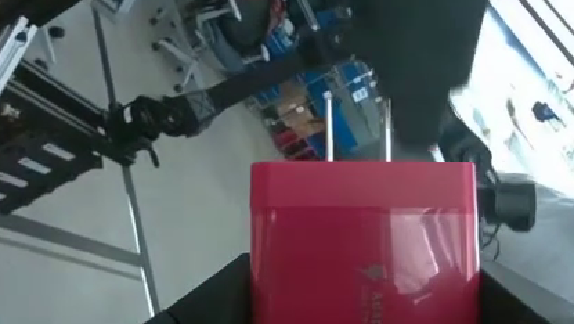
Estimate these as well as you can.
Camera distance of the spot at pixel (516, 85)? Roughly is fine. Answer: 3.5 metres
So which is further, the spot at pixel (57, 254) or the red block near (365, 292)? Answer: the spot at pixel (57, 254)
which is nearer, the spot at pixel (180, 9) or the spot at pixel (150, 135) Answer: the spot at pixel (150, 135)
Compute the depth of the spot at pixel (515, 137) in camera coordinates. Roughly is fine. Answer: 3.5 metres
Please estimate how far the spot at pixel (150, 135) lies from the red block near (365, 292). Roughly is fine. Answer: 0.6 metres
